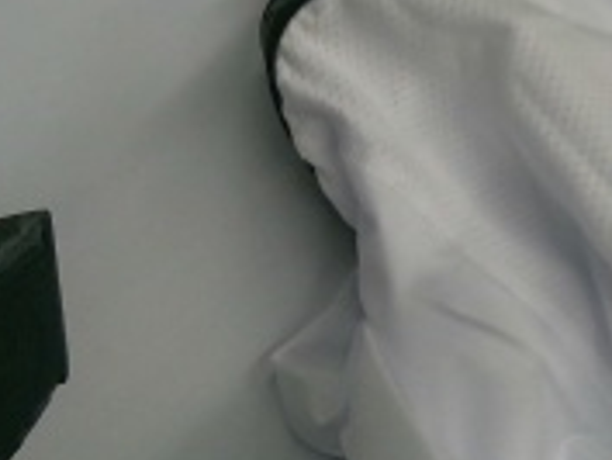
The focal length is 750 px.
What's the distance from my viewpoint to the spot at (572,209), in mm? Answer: roughly 166 millimeters
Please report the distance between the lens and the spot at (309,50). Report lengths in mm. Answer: roughly 179 millimeters
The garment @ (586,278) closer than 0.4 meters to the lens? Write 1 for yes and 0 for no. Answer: 1
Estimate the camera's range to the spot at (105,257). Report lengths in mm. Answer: roughly 194 millimeters
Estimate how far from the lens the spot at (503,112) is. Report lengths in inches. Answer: roughly 6.8 inches
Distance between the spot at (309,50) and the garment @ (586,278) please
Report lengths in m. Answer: roughly 0.086 meters
